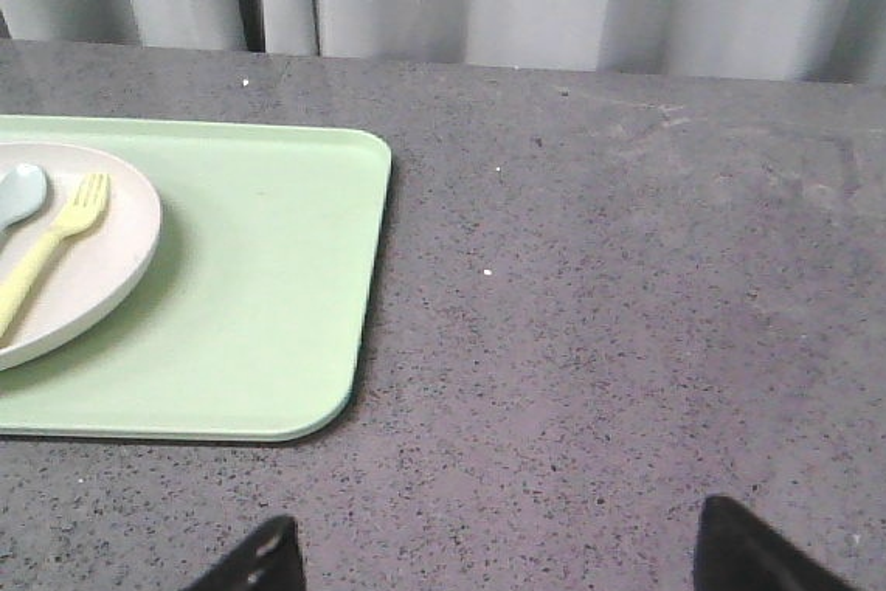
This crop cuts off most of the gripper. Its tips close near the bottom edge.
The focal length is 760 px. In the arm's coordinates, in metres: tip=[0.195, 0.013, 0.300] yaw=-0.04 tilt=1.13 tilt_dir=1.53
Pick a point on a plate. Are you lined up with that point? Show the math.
Plate: pixel (98, 267)
Where the gripper would land if lowered straight down: below the picture
Error right in the picture: about -0.232 m
Error up in the picture: about 0.287 m
Picture right, in the arm's axes = (cos(yaw), sin(yaw)) = (cos(-0.04), sin(-0.04)) = (0.999, -0.040)
Picture up, in the arm's axes = (-sin(yaw), cos(yaw)) = (0.040, 0.999)
Move = error right * picture right + error up * picture up = -0.232 * (0.999, -0.040) + 0.287 * (0.040, 0.999) = (-0.220, 0.296) m
Goal = tip + move = (0.195, 0.013) + (-0.220, 0.296) = (-0.025, 0.309) m
Length of the move = sqrt((-0.220)^2 + 0.296^2) = 0.369 m
Lined up (within 0.02 m)? 0.369 >= 0.02, so no
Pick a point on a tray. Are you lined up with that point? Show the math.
Tray: pixel (233, 345)
Where the gripper would land if lowered straight down: below the picture
Error right in the picture: about -0.142 m
Error up in the picture: about 0.228 m
Picture right, in the arm's axes = (cos(yaw), sin(yaw)) = (cos(-0.04), sin(-0.04)) = (0.999, -0.040)
Picture up, in the arm's axes = (-sin(yaw), cos(yaw)) = (0.040, 0.999)
Move = error right * picture right + error up * picture up = -0.142 * (0.999, -0.040) + 0.228 * (0.040, 0.999) = (-0.133, 0.233) m
Goal = tip + move = (0.195, 0.013) + (-0.133, 0.233) = (0.062, 0.246) m
Length of the move = sqrt((-0.133)^2 + 0.233^2) = 0.268 m
Lined up (within 0.02 m)? 0.268 >= 0.02, so no
